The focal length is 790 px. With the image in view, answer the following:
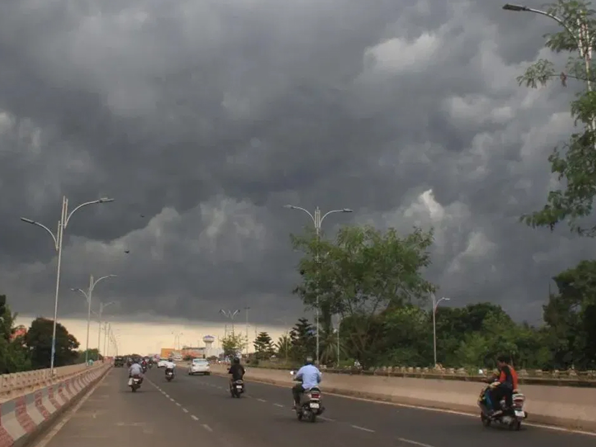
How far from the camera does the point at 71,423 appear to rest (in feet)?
69.8

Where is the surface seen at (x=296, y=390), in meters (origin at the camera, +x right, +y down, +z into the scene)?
(-0.05, 4.71, 22.24)

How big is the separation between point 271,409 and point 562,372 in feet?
166

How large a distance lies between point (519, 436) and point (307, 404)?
633cm

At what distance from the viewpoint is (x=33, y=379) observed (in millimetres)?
39356

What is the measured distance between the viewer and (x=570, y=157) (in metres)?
16.6

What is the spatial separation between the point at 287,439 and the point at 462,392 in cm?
1025

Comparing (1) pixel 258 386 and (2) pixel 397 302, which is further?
(1) pixel 258 386

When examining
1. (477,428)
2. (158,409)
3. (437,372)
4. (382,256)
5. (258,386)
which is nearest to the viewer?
(477,428)

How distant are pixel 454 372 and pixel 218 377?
75.2ft

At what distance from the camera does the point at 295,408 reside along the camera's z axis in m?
22.2

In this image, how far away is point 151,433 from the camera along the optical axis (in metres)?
18.4

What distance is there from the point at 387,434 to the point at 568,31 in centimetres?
949

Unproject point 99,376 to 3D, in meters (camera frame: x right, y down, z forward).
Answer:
(-18.21, 14.05, 71.95)

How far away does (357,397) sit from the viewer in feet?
119

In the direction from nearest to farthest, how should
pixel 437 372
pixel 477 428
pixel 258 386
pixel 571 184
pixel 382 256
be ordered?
pixel 571 184 < pixel 477 428 < pixel 382 256 < pixel 258 386 < pixel 437 372

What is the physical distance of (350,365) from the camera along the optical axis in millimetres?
65462

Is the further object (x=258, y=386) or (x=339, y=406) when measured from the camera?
(x=258, y=386)

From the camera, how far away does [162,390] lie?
45.9m

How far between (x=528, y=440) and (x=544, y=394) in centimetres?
454

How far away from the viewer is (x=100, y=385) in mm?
54818

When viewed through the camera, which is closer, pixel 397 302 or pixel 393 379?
pixel 393 379

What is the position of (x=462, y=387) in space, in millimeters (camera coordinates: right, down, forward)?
(5240, 5245, 25362)
